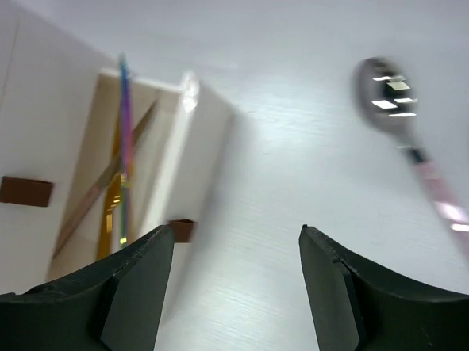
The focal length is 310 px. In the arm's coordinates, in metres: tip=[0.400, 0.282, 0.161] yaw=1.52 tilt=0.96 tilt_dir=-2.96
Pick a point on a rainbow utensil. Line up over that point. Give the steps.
Rainbow utensil: at (125, 120)
Spot straight below the gripper: (291, 220)
Gap right in the picture: about -0.134 m
Gap up in the picture: about 0.092 m
Picture right, in the arm's axes = (cos(yaw), sin(yaw)) = (cos(1.52), sin(1.52)) = (0.051, 0.999)
Picture up, in the arm's axes = (-sin(yaw), cos(yaw)) = (-0.999, 0.051)
Move = gap right * picture right + gap up * picture up = -0.134 * (0.051, 0.999) + 0.092 * (-0.999, 0.051) = (-0.099, -0.129) m
New position = tip + move = (0.400, 0.282) + (-0.099, -0.129) = (0.301, 0.153) m
Distance to move = sqrt((-0.099)^2 + (-0.129)^2) = 0.163 m
Lined up before the move (within 0.02 m)? 0.163 >= 0.02, so no
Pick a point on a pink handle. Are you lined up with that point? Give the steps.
Pink handle: at (442, 188)
Spot straight below the gripper: (291, 220)
Gap right in the picture: about 0.126 m
Gap up in the picture: about 0.027 m
Picture right, in the arm's axes = (cos(yaw), sin(yaw)) = (cos(1.52), sin(1.52)) = (0.051, 0.999)
Picture up, in the arm's axes = (-sin(yaw), cos(yaw)) = (-0.999, 0.051)
Move = gap right * picture right + gap up * picture up = 0.126 * (0.051, 0.999) + 0.027 * (-0.999, 0.051) = (-0.021, 0.127) m
New position = tip + move = (0.400, 0.282) + (-0.021, 0.127) = (0.379, 0.409) m
Distance to move = sqrt((-0.021)^2 + 0.127^2) = 0.129 m
Lined up (within 0.02 m)? 0.129 >= 0.02, so no
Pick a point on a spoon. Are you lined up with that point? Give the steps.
Spoon: at (386, 95)
Spot straight below the gripper: (291, 220)
Gap right in the picture: about 0.085 m
Gap up in the picture: about 0.105 m
Picture right, in the arm's axes = (cos(yaw), sin(yaw)) = (cos(1.52), sin(1.52)) = (0.051, 0.999)
Picture up, in the arm's axes = (-sin(yaw), cos(yaw)) = (-0.999, 0.051)
Move = gap right * picture right + gap up * picture up = 0.085 * (0.051, 0.999) + 0.105 * (-0.999, 0.051) = (-0.101, 0.090) m
New position = tip + move = (0.400, 0.282) + (-0.101, 0.090) = (0.299, 0.372) m
Distance to move = sqrt((-0.101)^2 + 0.090^2) = 0.135 m
Lined up (within 0.02 m)? 0.135 >= 0.02, so no
